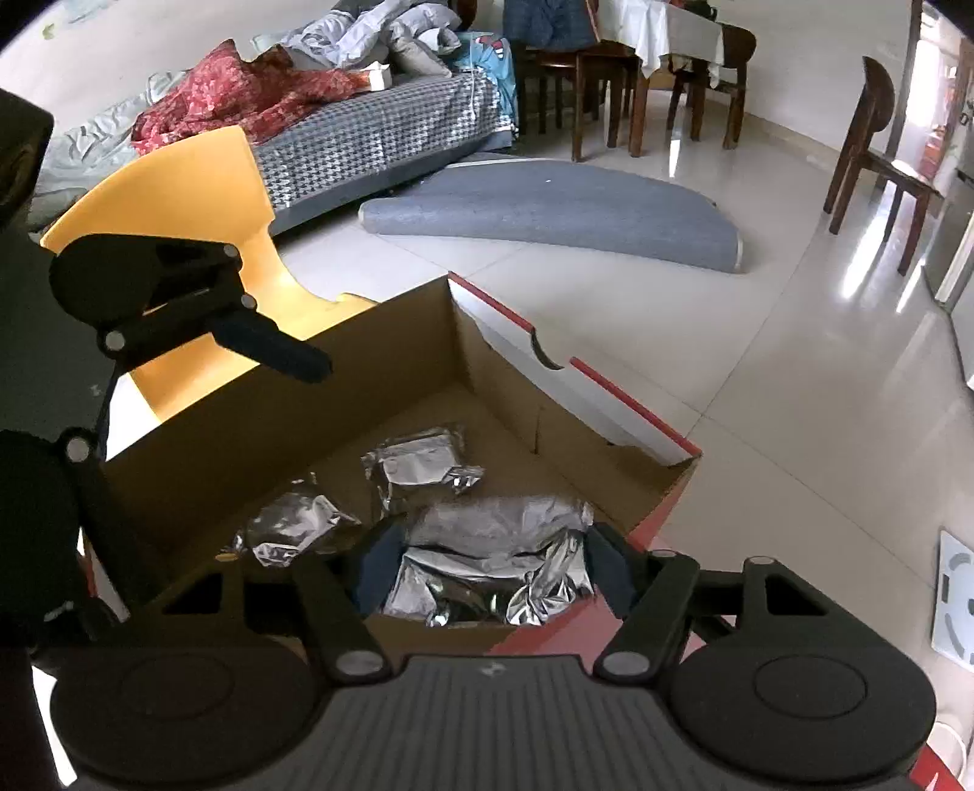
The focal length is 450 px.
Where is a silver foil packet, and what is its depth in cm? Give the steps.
Location: (487, 548)
Opposite edges: (487, 498), (488, 621)
Span in the image = sqrt((488 - 487)^2 + (621 - 498)^2) = 123 px
True span: about 4.0 cm
Depth = focal length * true span / span in the image = 450 * 4.0 / 123 = 14.6 cm
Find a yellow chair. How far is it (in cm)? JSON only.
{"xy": [183, 183], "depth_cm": 37.6}
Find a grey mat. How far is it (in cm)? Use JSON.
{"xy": [548, 207], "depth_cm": 104.5}
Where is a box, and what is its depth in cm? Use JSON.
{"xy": [274, 420], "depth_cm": 30.5}
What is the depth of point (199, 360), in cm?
46.7
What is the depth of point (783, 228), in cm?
127.8
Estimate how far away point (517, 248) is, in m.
1.075
